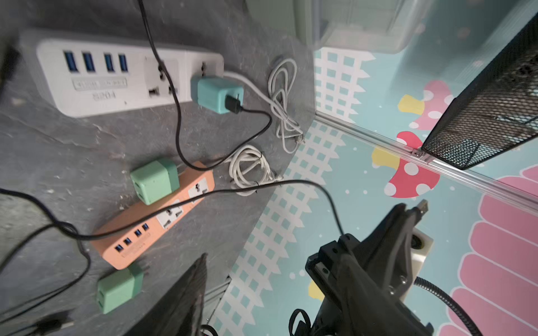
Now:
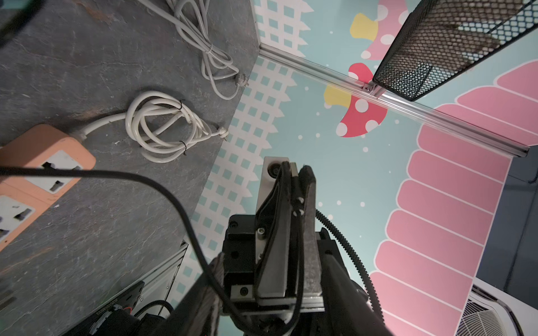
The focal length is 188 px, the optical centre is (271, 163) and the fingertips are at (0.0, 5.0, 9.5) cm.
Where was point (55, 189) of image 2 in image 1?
[194, 201]
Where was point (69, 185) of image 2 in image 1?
[199, 200]
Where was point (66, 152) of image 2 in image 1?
[206, 178]
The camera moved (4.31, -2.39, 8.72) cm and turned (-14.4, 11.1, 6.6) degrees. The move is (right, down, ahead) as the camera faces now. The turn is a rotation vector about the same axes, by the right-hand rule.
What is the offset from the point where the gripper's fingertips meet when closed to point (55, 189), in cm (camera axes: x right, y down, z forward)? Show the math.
Match in image 1: (194, 201)
Lens distortion: small
Corrected for the turn = (194, 201) rotated by (14.4, -11.1, -6.6) degrees = (153, 166)
Shift in x = 153 - 55 = 98 px
Pixels from centre = 153 - 271 = -118 px
Depth = (focal length * move right - pixels from centre * move ahead) / shift = (188 * 4.31 - (-118) * 8.72) / 98 = (810.28 - (-1028.96)) / 98 = 1839.24 / 98 = 18.8 cm
Right of the camera = (x - centre x) * depth / focal length = (55 - 271) * 18.8 / 188 = -21.6 cm
Down from the camera = (y - centre y) * depth / focal length = (189 - 163) * 18.8 / 188 = 2.6 cm
Offset = (right, down, depth) - fingertips = (-21.6, 2.6, 18.8) - (0.0, 5.0, 9.5) = (-21.6, -2.4, 9.3) cm
Is that point where the fingertips would close? no
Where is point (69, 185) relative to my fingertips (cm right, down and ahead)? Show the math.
Match in image 1: (199, 200)
Lens distortion: small
Corrected for the turn = (199, 200) rotated by (14.4, -11.1, -6.6) degrees = (158, 164)
Shift in x = 158 - 69 = 89 px
Pixels from centre = 158 - 271 = -113 px
Depth = (focal length * move right - pixels from centre * move ahead) / shift = (188 * 4.31 - (-113) * 8.72) / 89 = (810.28 - (-985.36)) / 89 = 1795.64 / 89 = 20.2 cm
Right of the camera = (x - centre x) * depth / focal length = (69 - 271) * 20.2 / 188 = -21.7 cm
Down from the camera = (y - centre y) * depth / focal length = (185 - 163) * 20.2 / 188 = 2.4 cm
Offset = (right, down, depth) - fingertips = (-21.7, 2.4, 20.2) - (0.0, 5.0, 9.5) = (-21.7, -2.6, 10.7) cm
Is that point where the fingertips would close? no
